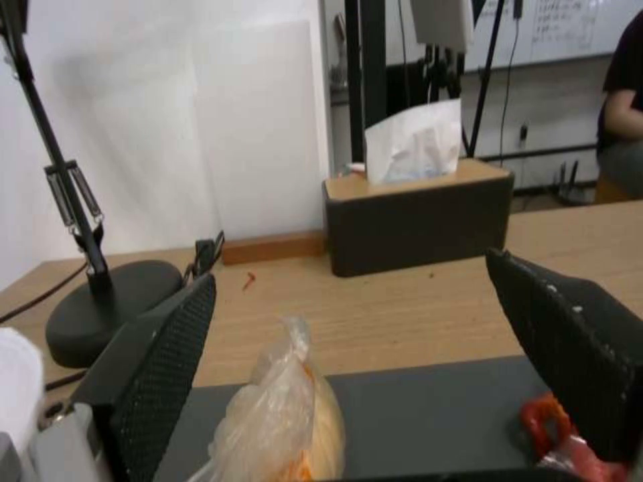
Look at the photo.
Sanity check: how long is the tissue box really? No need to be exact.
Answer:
9 inches
